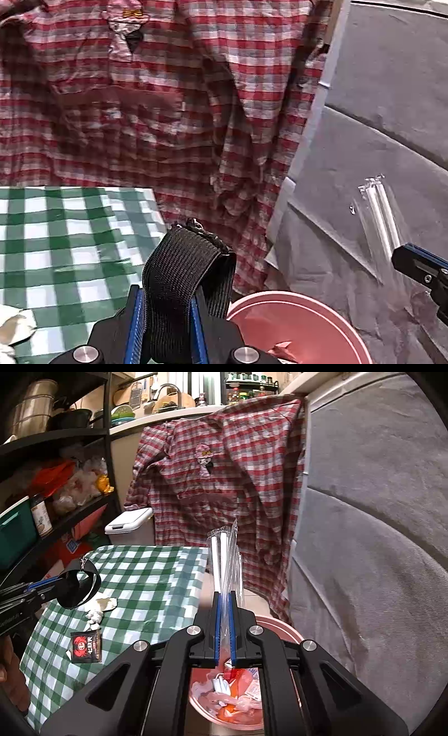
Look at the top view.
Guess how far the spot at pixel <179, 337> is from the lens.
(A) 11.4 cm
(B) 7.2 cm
A
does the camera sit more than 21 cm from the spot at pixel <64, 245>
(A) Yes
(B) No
A
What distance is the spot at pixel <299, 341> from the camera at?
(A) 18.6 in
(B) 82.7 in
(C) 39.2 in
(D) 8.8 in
A
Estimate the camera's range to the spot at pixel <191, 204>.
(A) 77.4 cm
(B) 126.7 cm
A
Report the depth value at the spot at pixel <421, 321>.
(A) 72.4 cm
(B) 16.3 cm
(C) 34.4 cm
C
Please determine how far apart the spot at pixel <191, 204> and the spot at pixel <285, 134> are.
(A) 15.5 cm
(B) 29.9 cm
B
